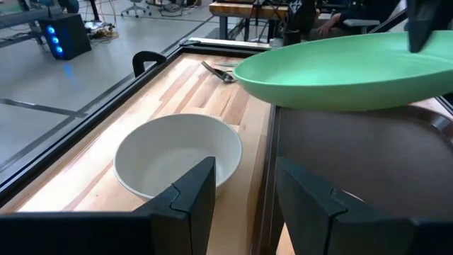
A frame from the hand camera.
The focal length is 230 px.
In the wrist view, how should the gripper be shifted to sit in line with the tray @ column 357, row 73?
right: 6.2 inches, up: 0.9 inches
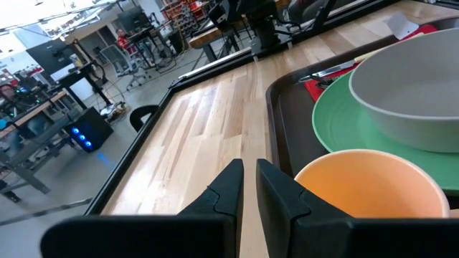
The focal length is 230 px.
In the wrist view, how should the gripper be shifted to sit in line with the cup @ column 368, row 182?
right: 3.8 inches, down: 1.7 inches
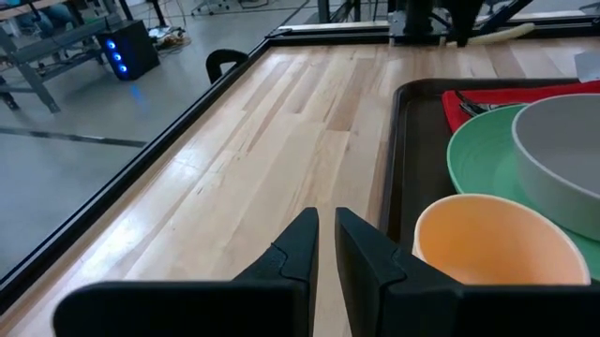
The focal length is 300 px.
In the wrist view, how should the gripper be shifted to sit in line with the cup @ column 486, row 240?
right: 4.9 inches, down: 2.6 inches
